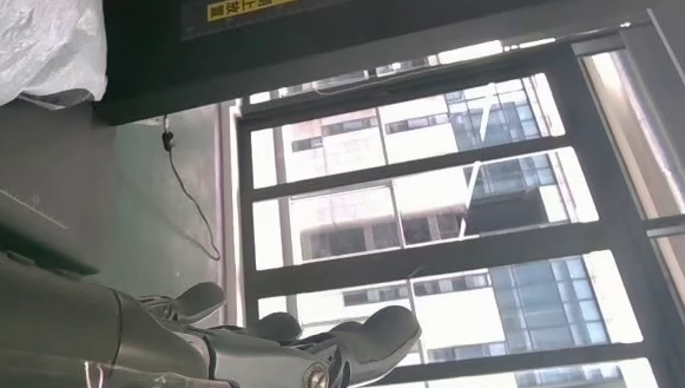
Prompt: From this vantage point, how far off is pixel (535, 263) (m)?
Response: about 3.090 m

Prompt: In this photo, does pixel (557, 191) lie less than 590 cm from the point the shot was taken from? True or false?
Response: true

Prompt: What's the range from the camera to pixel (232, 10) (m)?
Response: about 0.455 m

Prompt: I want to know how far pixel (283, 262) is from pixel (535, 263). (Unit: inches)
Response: about 60.7 in

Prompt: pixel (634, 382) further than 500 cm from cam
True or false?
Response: false

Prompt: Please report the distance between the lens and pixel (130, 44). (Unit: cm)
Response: about 46.0 cm

